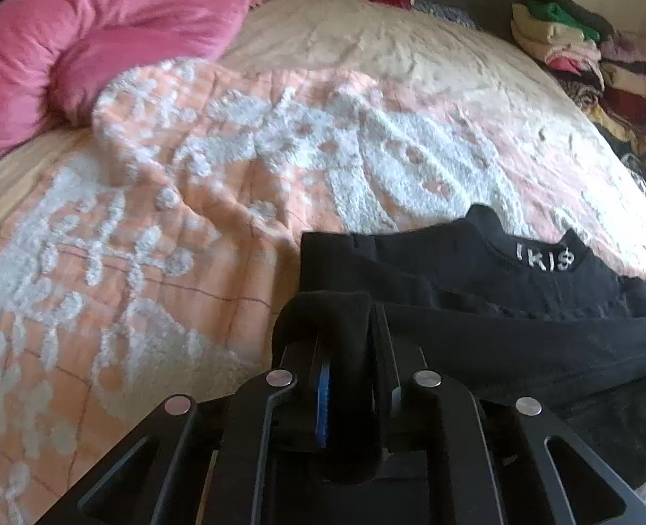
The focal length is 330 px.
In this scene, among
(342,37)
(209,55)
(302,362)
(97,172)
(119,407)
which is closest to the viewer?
(302,362)

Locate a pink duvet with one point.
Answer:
(83, 37)

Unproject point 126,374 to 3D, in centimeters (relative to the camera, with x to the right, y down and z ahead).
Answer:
(-10.6, 6.2, 14.6)

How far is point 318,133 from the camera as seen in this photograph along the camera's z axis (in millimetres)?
306

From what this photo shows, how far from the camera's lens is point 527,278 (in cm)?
22.1

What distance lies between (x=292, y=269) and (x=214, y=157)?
137 millimetres

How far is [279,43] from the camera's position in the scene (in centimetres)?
49.6

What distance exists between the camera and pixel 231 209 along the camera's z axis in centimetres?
21.5

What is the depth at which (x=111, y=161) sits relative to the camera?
22.4 cm

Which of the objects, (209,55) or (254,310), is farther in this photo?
(209,55)

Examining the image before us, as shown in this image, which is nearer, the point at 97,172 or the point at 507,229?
the point at 97,172

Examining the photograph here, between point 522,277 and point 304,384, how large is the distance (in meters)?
0.214

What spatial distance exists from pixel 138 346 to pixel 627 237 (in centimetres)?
57.4

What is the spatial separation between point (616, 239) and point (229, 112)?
1.687ft

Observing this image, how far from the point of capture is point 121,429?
0.129 metres

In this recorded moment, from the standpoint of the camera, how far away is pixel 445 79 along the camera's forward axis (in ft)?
1.723

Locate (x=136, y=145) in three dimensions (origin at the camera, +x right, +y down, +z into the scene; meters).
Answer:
(-0.165, -0.097, 0.240)

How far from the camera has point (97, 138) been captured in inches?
9.28
